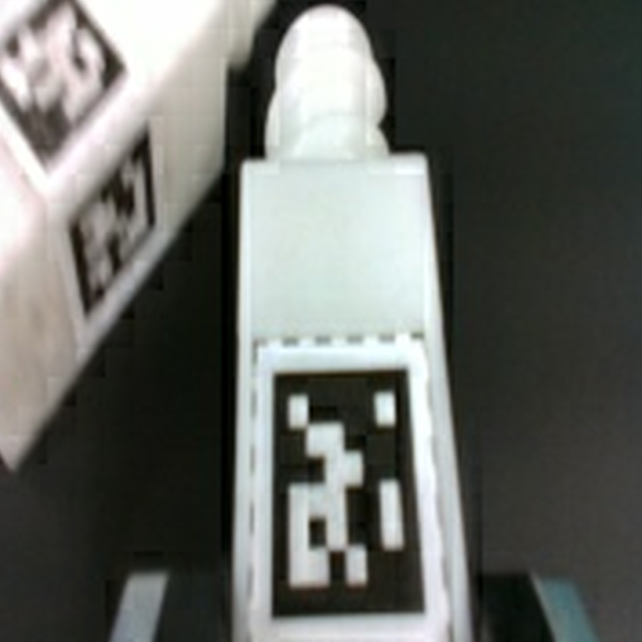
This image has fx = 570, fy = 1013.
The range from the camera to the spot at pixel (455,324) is 14.6 centimetres.
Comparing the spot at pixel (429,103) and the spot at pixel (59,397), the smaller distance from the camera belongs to the spot at pixel (59,397).
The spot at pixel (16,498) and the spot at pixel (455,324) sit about 10.2 centimetres from each other.
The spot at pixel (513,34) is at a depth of 18.1 centimetres.
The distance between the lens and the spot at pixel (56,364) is 11.6 centimetres.
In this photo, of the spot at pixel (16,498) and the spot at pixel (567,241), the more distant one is the spot at pixel (567,241).
